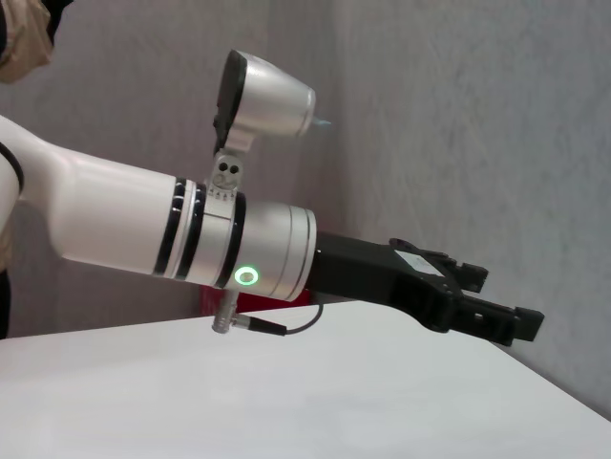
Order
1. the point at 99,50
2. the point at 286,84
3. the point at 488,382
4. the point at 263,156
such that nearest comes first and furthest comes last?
the point at 286,84
the point at 488,382
the point at 99,50
the point at 263,156

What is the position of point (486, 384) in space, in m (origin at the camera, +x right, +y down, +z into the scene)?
(0.185, 0.163, 0.616)

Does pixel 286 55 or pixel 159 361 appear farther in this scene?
pixel 286 55

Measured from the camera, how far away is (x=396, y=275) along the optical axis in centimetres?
33.9

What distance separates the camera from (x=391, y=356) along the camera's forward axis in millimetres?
671

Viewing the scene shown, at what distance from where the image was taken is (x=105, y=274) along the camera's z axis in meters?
1.454

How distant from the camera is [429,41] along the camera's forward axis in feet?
2.791

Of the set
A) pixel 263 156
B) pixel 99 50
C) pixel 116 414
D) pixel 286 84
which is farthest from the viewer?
pixel 263 156

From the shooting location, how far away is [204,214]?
309mm

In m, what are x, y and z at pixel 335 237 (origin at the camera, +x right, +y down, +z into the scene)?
(0.015, 0.004, 0.353)

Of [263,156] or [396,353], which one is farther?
[263,156]

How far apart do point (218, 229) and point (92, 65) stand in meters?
1.142

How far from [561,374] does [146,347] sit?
1.516 feet

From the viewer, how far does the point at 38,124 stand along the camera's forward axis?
1.300m

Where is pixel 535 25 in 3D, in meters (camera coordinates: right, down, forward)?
(0.253, -0.232, 0.661)

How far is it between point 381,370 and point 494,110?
13.85 inches

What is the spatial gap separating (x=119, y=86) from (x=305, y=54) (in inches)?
16.92

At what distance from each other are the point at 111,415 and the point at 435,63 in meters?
0.625

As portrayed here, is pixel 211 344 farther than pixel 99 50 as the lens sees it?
No

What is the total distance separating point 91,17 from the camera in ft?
4.159

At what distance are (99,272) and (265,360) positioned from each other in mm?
929

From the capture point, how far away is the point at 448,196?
2.703 feet

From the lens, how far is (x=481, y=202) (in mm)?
757
